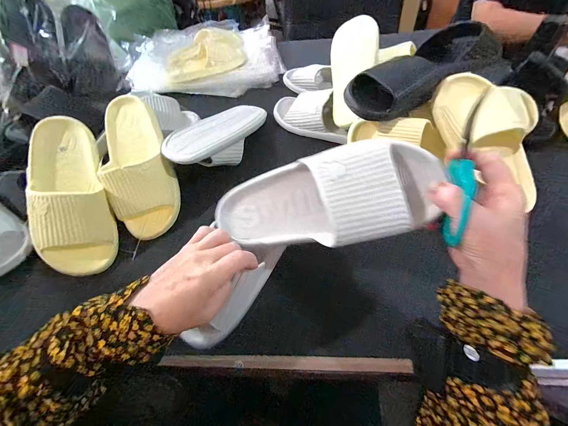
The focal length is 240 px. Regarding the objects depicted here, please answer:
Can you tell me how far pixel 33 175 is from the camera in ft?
1.28

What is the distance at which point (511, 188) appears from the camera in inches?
8.79

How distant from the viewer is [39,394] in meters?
0.22

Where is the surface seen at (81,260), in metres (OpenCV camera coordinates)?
(-0.334, 0.078, 0.397)

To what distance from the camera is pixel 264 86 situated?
2.228ft

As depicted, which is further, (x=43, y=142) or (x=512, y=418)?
(x=43, y=142)

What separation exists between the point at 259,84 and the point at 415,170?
0.56 m

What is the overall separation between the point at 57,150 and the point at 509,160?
0.76 m

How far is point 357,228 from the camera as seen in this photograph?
235 mm

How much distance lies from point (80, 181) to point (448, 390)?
0.62 m

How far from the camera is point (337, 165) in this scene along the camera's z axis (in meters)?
0.25

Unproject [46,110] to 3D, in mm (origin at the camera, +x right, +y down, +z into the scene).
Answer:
(-535, -231, 543)

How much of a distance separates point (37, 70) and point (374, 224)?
0.78 m

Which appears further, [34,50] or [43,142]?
[34,50]

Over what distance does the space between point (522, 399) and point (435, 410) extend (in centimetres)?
7.9

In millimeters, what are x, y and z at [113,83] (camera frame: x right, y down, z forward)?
(-465, -351, 656)

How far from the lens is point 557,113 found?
51.9cm

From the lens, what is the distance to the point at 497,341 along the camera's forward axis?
0.22 metres

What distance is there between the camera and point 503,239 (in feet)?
0.70

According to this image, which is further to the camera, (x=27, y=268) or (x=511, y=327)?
(x=27, y=268)

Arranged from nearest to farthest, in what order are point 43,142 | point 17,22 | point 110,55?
point 43,142, point 17,22, point 110,55

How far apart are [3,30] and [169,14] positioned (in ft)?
2.89

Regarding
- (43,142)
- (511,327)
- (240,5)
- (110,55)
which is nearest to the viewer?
(511,327)
